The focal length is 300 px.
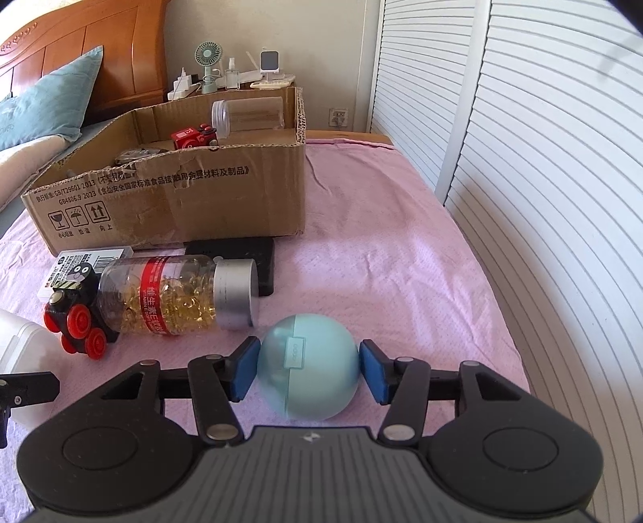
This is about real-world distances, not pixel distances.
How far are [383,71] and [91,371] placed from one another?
1.223 metres

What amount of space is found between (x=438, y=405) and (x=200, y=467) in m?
0.132

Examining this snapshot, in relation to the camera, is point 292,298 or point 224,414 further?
point 292,298

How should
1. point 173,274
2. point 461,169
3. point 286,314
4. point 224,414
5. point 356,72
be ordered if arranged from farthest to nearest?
point 356,72 → point 461,169 → point 286,314 → point 173,274 → point 224,414

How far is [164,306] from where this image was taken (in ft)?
0.464

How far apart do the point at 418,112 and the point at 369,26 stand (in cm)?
57.9

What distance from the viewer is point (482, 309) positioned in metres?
0.181

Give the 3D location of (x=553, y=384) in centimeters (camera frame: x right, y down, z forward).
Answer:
(32.7, 14.7, 28.2)

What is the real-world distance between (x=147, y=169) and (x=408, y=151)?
2.747 ft

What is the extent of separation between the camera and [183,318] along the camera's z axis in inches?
5.75

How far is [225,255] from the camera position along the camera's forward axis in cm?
20.7

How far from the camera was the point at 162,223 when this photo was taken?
0.204 meters

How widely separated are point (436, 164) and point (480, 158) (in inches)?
9.46

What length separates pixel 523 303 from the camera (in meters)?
0.363

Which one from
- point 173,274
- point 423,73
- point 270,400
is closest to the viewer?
point 270,400

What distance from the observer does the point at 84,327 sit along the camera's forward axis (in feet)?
0.419

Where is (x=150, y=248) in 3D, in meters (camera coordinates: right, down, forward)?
(-0.130, -0.021, 0.219)

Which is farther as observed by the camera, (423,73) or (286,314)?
(423,73)

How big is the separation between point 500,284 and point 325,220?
1.146 feet

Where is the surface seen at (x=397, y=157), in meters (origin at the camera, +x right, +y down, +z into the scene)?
(0.112, -0.151, 0.355)

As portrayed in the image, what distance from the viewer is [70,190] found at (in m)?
0.168

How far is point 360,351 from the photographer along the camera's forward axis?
13.0 centimetres

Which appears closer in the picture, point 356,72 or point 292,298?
point 292,298
